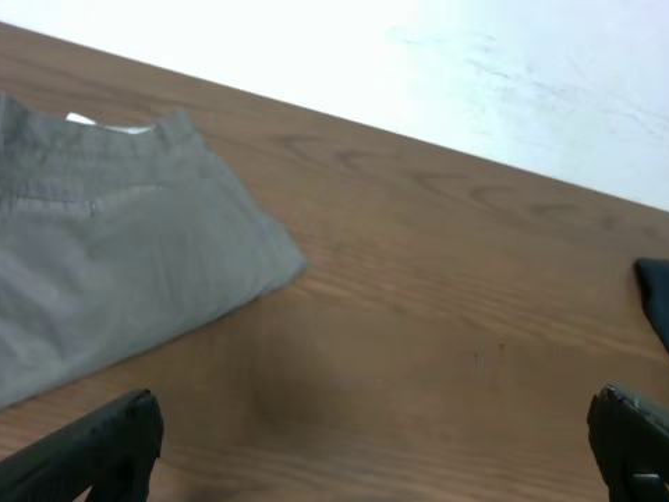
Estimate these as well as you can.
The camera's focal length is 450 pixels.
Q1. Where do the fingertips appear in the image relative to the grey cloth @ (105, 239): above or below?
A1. Below

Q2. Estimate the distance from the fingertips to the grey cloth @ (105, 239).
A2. Around 391 millimeters

